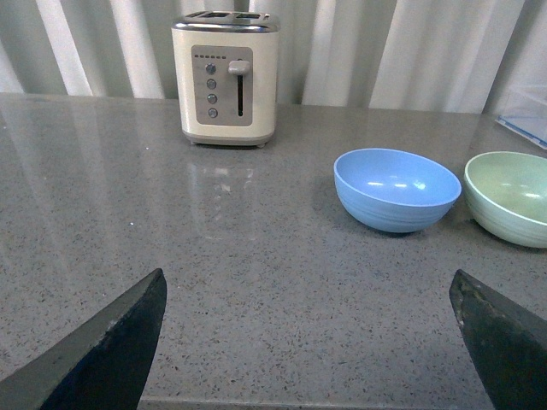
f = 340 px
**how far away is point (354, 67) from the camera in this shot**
Looks like 74.7 cm.

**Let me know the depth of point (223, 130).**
52.8 cm.

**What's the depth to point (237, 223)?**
38.2 cm or so.

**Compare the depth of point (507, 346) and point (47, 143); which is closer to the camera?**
Point (507, 346) is closer to the camera.

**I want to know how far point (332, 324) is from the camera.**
Close to 26.7 cm.

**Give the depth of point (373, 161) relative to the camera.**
43.1 cm or so.

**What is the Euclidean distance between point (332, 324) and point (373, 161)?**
They're about 23.6 cm apart.

